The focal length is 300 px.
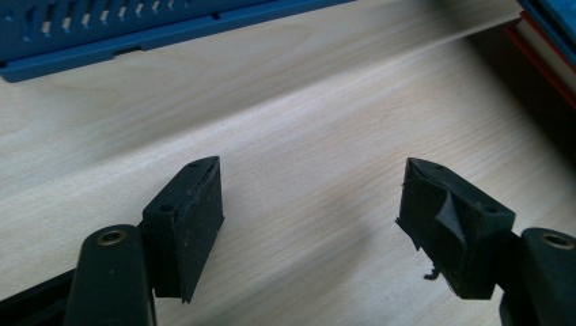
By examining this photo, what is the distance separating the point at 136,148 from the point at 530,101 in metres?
0.207

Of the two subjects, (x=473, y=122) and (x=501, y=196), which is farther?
(x=473, y=122)

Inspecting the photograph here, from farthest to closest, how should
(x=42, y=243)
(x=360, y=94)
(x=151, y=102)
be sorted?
1. (x=360, y=94)
2. (x=151, y=102)
3. (x=42, y=243)

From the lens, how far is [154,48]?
0.421ft

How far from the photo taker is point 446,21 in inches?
7.16

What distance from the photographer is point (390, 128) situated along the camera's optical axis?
0.139 meters

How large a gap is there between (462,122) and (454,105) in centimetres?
1.1

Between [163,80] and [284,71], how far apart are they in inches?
2.11

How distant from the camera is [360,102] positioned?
14.1 centimetres

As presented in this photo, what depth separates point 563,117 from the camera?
6.63 inches

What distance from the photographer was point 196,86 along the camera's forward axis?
126 mm

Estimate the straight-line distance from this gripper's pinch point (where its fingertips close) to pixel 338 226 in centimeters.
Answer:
2.0

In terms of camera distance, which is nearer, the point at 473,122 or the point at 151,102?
the point at 151,102

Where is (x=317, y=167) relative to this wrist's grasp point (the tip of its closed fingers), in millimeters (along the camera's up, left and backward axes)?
(5, -3, -9)

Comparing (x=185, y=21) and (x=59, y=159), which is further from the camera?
(x=185, y=21)

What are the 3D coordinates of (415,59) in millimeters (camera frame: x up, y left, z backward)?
(57, -70, -162)

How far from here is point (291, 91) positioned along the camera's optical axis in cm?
13.5

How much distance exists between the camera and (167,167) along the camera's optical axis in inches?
4.31

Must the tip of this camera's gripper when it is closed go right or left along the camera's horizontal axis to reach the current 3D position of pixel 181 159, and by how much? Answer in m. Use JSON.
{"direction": "left", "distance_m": 0.050}

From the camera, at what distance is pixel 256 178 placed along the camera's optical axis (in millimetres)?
115

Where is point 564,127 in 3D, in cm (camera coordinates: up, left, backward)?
(2.0, -15.6, -16.5)

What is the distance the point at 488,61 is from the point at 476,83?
0.92 inches

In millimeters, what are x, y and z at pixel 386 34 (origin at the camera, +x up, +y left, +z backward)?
(72, -56, -165)

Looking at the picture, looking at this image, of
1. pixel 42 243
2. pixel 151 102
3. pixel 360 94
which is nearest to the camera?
pixel 42 243

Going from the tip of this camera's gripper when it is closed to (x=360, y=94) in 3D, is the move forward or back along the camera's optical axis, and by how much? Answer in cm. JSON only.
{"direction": "forward", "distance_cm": 3.0}

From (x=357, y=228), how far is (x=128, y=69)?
0.375ft

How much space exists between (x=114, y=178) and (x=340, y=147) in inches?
3.49
